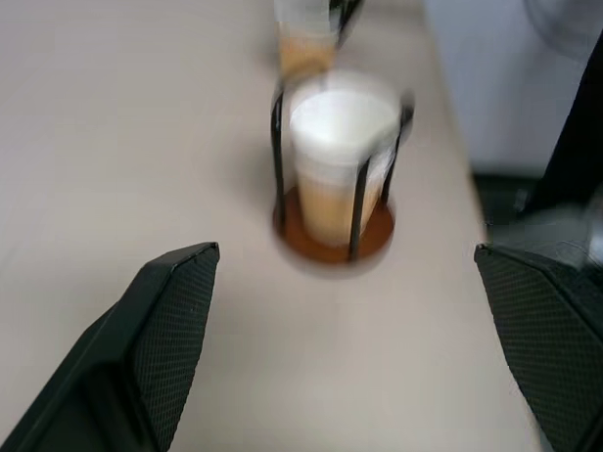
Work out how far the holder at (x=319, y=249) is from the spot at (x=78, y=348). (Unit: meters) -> I get 0.262 meters.
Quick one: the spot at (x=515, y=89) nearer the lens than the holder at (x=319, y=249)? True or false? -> False
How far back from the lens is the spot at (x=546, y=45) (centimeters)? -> About 88.6 centimeters.
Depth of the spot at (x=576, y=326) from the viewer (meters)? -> It's 0.065 meters away.
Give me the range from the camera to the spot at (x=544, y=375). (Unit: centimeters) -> I'd estimate 7.5 centimeters.
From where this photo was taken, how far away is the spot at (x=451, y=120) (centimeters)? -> Around 42.3 centimeters.
